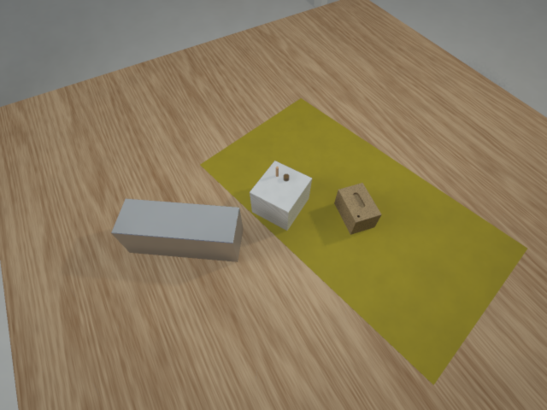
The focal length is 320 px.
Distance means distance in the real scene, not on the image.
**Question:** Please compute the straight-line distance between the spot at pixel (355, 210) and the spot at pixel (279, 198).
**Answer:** 0.129m

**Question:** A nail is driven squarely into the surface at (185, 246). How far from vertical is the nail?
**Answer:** 90 deg

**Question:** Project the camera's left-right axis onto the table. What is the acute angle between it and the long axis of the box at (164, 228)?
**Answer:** 5 deg

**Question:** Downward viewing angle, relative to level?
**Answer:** 58 deg

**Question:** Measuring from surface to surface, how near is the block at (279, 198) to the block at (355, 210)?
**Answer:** 0.048m

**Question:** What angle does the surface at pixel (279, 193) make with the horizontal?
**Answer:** 0 deg

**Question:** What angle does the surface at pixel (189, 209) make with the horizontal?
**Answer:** 0 deg

